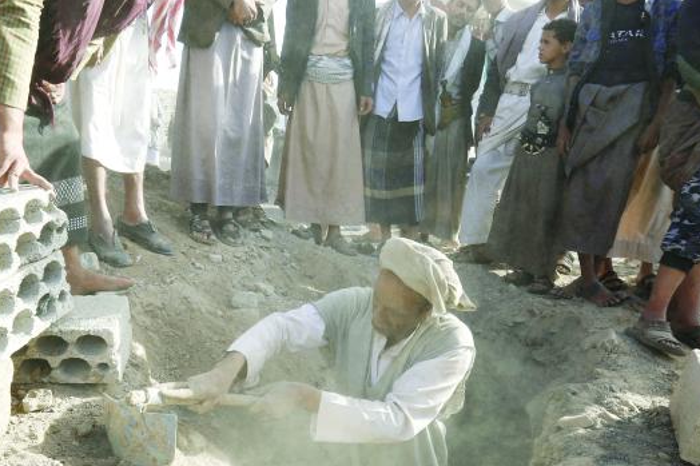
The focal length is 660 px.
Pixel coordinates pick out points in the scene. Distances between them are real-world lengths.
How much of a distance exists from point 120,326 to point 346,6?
3.01 m

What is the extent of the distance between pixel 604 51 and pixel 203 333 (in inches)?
111

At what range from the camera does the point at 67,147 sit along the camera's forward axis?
2482 millimetres

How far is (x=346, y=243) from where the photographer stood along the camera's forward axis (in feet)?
15.7

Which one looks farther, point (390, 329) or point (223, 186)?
point (223, 186)

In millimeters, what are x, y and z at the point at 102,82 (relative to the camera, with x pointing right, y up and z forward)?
(-1179, 714, 3055)

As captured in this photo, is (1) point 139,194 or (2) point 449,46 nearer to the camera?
(1) point 139,194

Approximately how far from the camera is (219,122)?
3.91 metres

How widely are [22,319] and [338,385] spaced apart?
144 centimetres

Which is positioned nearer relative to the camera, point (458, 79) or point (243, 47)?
point (243, 47)

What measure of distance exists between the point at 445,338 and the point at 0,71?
1.80 meters

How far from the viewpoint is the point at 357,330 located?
9.30 feet

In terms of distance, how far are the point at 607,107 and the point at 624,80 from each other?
0.17 metres

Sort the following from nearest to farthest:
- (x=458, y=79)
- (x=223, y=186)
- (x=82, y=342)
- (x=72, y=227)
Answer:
(x=82, y=342), (x=72, y=227), (x=223, y=186), (x=458, y=79)

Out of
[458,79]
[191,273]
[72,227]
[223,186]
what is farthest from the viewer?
[458,79]

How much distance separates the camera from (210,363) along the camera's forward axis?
2912 mm

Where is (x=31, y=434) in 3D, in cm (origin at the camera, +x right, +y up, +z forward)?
(-100, -63, 194)

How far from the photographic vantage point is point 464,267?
490 cm

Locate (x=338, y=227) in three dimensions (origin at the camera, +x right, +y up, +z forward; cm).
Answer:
(-10, 3, 491)

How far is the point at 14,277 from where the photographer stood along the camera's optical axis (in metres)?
1.90

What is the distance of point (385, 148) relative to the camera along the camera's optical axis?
4807 millimetres

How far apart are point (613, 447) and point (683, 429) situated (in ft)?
0.87

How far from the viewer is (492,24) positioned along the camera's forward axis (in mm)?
6773
